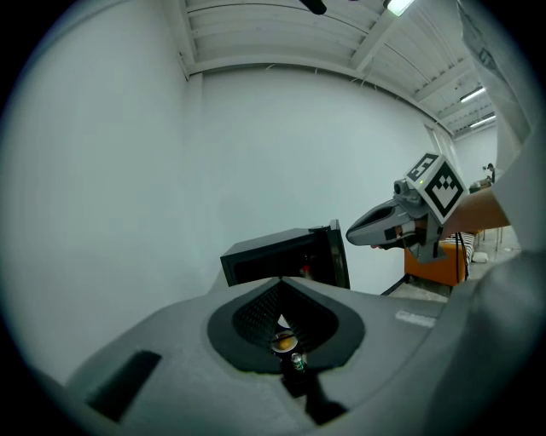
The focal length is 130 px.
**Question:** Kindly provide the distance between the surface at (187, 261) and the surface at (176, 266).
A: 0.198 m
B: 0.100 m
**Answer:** B

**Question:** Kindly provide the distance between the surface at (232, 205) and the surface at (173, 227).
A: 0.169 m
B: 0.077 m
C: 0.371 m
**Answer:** C

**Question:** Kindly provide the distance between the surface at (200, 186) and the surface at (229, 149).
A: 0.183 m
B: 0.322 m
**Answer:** B

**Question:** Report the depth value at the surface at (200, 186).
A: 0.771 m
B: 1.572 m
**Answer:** A

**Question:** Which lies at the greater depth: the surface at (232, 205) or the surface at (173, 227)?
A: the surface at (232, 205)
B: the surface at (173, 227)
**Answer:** A

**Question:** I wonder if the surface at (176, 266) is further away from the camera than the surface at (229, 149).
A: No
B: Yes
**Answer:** A

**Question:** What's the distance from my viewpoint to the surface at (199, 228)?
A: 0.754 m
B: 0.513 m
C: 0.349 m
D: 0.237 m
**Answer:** A

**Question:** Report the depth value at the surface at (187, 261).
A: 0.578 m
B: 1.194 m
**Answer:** A

